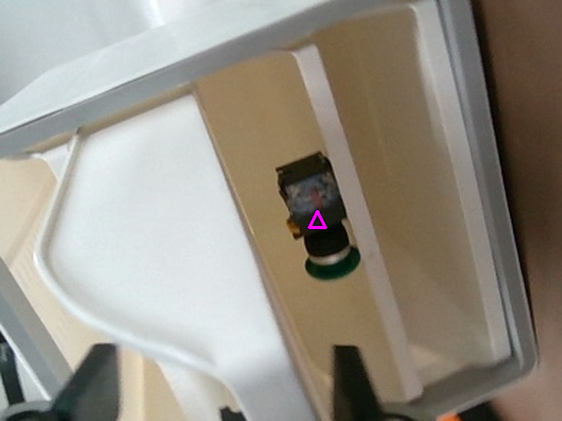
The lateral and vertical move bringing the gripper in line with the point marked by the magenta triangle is 0.05 metres to the right and 0.02 metres up.
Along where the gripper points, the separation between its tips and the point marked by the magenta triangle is 0.19 metres.
